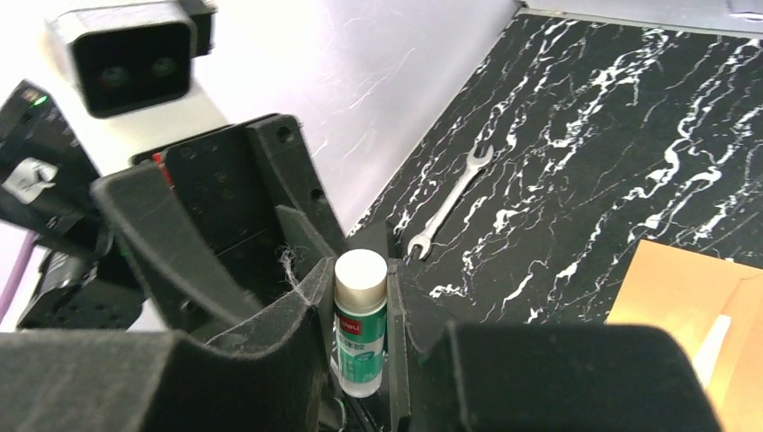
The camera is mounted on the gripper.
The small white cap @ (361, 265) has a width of 1.5 centimetres.
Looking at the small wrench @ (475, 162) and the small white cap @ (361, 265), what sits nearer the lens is the small white cap.
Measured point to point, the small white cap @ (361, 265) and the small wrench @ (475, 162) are 56.6 centimetres apart.
